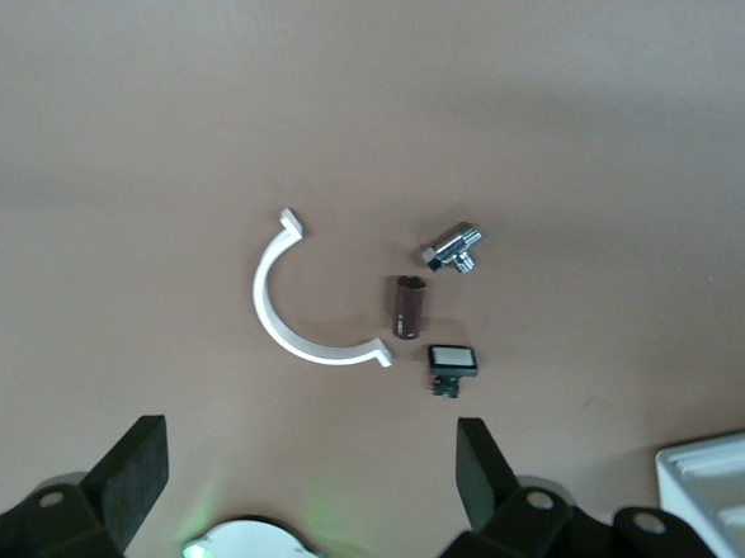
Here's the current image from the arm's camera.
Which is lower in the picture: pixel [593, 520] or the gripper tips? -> In the picture, pixel [593, 520] appears lower than the gripper tips.
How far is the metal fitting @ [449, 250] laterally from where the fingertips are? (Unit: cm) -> The side-to-side move that centers the gripper on the metal fitting @ [449, 250] is 11.4 cm right.
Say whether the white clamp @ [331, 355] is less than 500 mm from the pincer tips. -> yes
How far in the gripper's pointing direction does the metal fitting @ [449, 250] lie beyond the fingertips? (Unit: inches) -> Looking down the gripper's axis, the fingertips are behind the metal fitting @ [449, 250] by 12.6 in.
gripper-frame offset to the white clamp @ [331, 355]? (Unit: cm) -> Using the gripper's own axes, the move from the fingertips to the white clamp @ [331, 355] is 0.2 cm left, 7.5 cm down and 36.6 cm forward.
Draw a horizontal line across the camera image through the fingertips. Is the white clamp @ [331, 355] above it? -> Yes.
